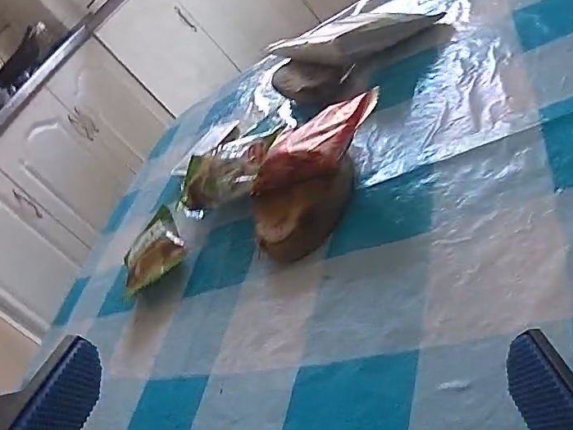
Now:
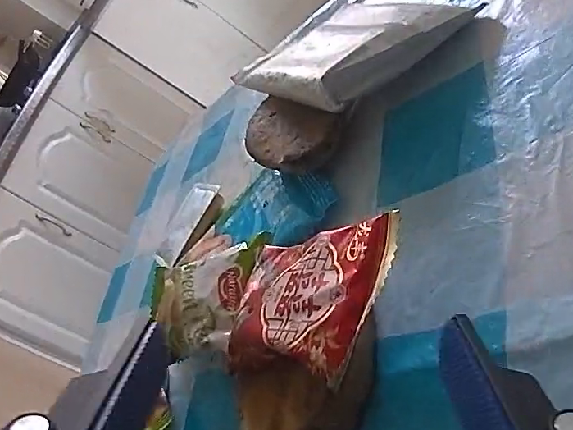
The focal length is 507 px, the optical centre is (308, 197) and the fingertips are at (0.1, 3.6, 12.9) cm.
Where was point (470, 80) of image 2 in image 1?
[427, 55]
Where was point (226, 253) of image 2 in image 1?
[252, 138]
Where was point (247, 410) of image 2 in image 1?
[263, 216]
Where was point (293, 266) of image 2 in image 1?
[308, 124]
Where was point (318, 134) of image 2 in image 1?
[324, 77]
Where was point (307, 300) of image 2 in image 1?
[319, 131]
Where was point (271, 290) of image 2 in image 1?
[292, 137]
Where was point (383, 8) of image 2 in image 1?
[378, 14]
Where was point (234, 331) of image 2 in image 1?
[261, 166]
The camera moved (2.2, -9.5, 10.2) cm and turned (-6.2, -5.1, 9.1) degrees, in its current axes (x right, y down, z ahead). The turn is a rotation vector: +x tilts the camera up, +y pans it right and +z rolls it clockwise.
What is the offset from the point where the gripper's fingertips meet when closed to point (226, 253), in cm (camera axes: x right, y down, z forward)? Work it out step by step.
In image 1: (252, 138)
Lens distortion: small
Without the rotation = (252, 138) rotated by (6.2, 5.1, -9.1) degrees = (284, 88)
Shift in y = 88 − 253 = -165 px
Pixels from centre = 88 − 197 = -109 px
Depth = (focal length × move down − pixels from centre × move ahead) / shift = (507 × (-9.5) − (-109) × 10.2) / (-165) = (-4816.5 − (-1111.8)) / (-165) = -3704.7 / (-165) = 22.5 cm
Right of the camera = (x − centre x) × depth / focal length = (226 − 308) × 22.5 / 507 = -3.6 cm
Down from the camera = (y − centre y) × depth / focal length = (253 − 197) × 22.5 / 507 = 2.5 cm
From the fingertips = (right, down, depth) − fingertips = (-3.6, 2.5, 22.5) − (0.1, 3.6, 12.9) = (-3.7, -1.1, 9.6) cm
If I closed now, would that point be between the fingertips? no
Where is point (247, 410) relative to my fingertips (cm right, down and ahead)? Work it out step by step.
In image 1: (263, 216)
Lens distortion: large, but it has little effect on this depth
Without the rotation = (263, 216) rotated by (6.2, 5.1, -9.1) degrees = (307, 165)
Shift in y = 165 − 410 = -245 px
Pixels from centre = 165 − 197 = -32 px
Depth = (focal length × move down − pixels from centre × move ahead) / shift = (507 × (-9.5) − (-32) × 10.2) / (-245) = (-4816.5 − (-326.4)) / (-245) = -4490.1 / (-245) = 18.3 cm
Right of the camera ≈ -2.4 cm
Down from the camera ≈ 8.2 cm
From the fingertips = (right, down, depth) − fingertips = (-2.4, 8.2, 18.3) − (0.1, 3.6, 12.9) = (-2.5, 4.6, 5.4) cm
If I closed now, would that point be between the fingertips? no
